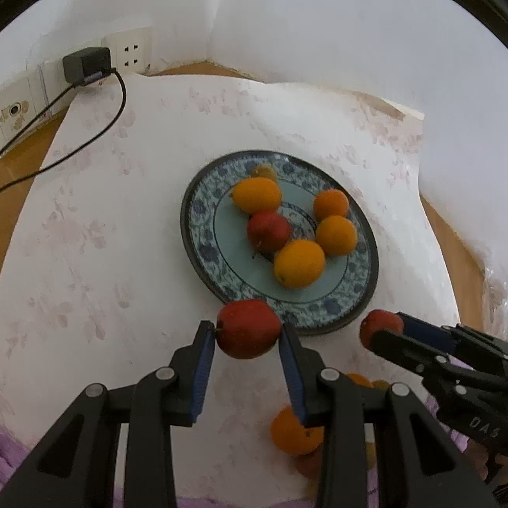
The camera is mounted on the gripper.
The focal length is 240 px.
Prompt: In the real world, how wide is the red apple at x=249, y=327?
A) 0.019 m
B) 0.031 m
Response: B) 0.031 m

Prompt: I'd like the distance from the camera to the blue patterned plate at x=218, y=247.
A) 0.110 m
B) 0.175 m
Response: B) 0.175 m

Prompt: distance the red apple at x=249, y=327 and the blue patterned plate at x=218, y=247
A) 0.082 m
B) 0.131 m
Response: A) 0.082 m

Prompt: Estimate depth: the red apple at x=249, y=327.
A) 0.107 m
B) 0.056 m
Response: A) 0.107 m

